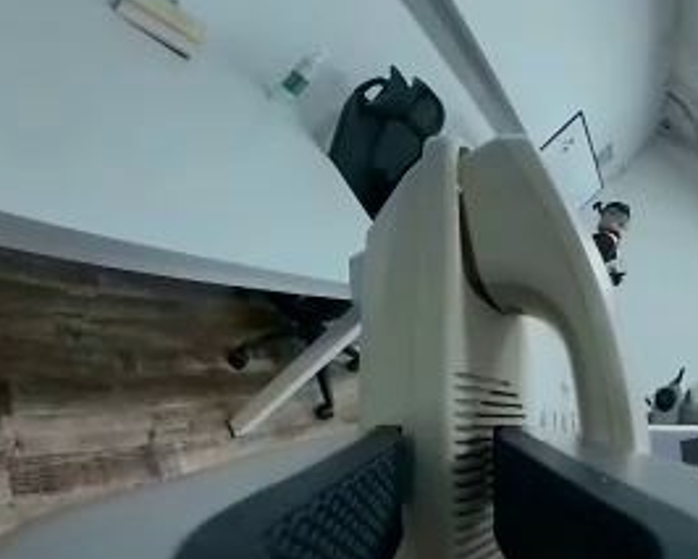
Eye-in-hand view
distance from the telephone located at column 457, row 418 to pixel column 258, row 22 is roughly 1.6 m
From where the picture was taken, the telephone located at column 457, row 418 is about 0.1 m away.
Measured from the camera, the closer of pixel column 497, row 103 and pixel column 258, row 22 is pixel column 258, row 22.
